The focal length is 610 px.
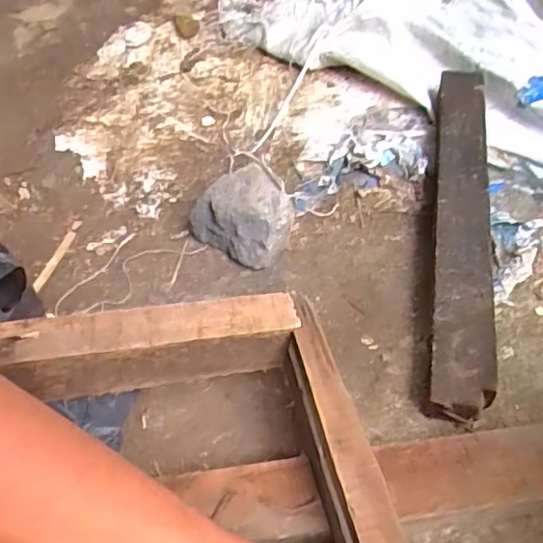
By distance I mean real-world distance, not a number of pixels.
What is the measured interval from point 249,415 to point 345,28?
581 millimetres

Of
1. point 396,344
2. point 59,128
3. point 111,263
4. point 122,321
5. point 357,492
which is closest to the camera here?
point 357,492

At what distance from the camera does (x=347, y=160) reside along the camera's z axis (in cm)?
73.5

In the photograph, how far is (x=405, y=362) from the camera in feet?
1.900

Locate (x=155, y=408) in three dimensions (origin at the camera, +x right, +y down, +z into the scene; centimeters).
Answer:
(-10.6, 12.5, 56.1)

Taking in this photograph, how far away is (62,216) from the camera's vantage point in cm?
73.5

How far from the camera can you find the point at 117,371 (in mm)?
478

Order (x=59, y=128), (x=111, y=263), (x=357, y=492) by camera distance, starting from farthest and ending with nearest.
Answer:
(x=59, y=128) > (x=111, y=263) > (x=357, y=492)

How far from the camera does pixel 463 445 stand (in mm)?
486

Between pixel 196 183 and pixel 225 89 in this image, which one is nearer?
pixel 196 183

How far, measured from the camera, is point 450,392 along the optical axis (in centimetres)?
51.6

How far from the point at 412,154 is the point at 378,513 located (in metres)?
0.445

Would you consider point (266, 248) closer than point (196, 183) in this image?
Yes

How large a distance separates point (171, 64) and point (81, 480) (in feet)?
2.466

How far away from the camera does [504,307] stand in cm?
61.3

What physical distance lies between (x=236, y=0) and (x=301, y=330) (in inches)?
29.49

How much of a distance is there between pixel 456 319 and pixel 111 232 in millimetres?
391

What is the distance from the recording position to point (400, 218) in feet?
2.284

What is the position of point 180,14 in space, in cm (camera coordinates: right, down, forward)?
(-15.1, -42.8, 101.8)

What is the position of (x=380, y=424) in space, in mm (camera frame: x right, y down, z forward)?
(96, 135, 536)

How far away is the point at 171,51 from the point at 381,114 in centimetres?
34.9

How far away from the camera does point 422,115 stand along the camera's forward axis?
2.650 feet

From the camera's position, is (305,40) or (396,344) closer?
(396,344)
